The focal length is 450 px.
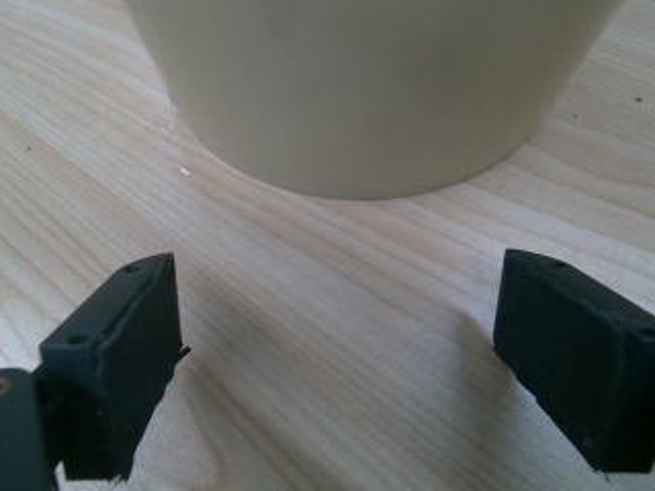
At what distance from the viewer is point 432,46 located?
84 millimetres

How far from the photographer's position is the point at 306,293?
11.5 centimetres

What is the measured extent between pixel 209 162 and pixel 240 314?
0.051 metres

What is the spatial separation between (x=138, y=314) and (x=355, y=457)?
5.8 centimetres

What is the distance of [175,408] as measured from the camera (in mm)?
101

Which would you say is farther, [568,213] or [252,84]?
[568,213]

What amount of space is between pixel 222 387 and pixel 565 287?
0.245ft

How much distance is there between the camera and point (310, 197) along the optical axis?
129 mm

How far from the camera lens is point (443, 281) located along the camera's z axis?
0.116 meters

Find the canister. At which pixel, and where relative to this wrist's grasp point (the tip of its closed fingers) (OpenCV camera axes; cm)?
(369,93), offset (0.7, -4.0, -1.9)

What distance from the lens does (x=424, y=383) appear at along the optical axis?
104mm

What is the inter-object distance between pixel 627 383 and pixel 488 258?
0.059 meters

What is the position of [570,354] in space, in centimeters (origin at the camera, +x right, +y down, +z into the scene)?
(3.9, 1.8, 7.3)

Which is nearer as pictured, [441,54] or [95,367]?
[95,367]

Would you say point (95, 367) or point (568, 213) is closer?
point (95, 367)

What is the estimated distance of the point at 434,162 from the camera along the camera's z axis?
0.118 metres

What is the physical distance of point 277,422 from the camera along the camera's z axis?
99 mm

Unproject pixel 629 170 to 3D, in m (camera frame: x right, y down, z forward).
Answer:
(0.087, -0.022, 0.133)
